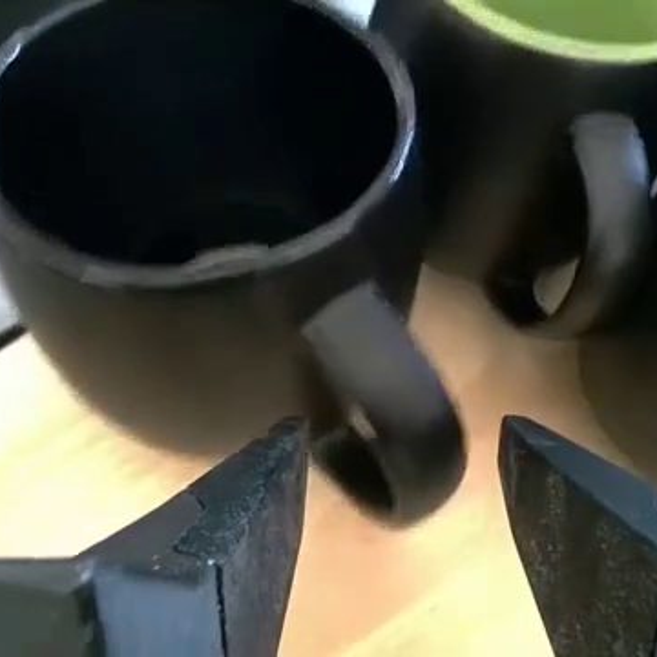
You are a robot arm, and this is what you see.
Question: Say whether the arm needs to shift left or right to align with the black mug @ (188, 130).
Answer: left

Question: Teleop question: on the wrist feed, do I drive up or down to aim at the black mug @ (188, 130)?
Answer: up

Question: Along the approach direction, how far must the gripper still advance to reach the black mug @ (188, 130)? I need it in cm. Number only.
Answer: 7.1

